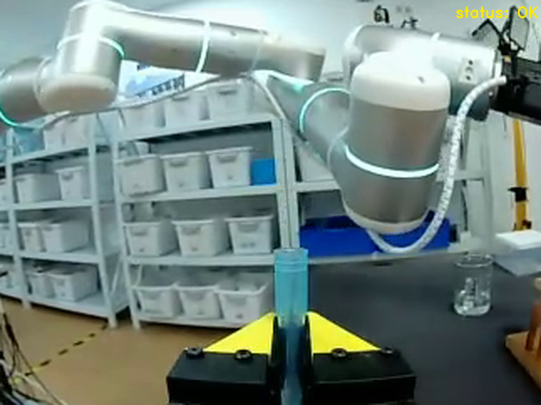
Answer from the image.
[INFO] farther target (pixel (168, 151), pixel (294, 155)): pixel (168, 151)
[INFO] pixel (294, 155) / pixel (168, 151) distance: 113 centimeters
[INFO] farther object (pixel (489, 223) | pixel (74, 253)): pixel (74, 253)
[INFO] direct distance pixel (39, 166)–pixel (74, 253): 116 centimeters
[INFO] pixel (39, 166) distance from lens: 297 centimeters
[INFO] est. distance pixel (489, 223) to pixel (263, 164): 140 centimeters
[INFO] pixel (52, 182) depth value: 268 centimeters
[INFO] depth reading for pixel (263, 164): 209 centimeters
